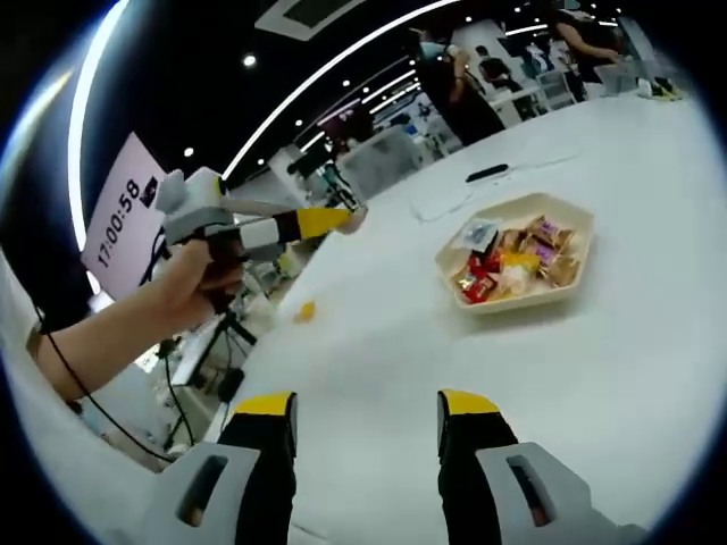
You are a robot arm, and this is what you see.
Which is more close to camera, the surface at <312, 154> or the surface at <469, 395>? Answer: The nearer one is the surface at <469, 395>.
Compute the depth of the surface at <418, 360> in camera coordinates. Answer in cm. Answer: Roughly 24.5 centimeters from the viewpoint.
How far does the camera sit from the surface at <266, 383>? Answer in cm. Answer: Close to 40.4 centimeters.
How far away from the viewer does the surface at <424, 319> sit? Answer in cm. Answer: About 28.8 centimeters from the camera.
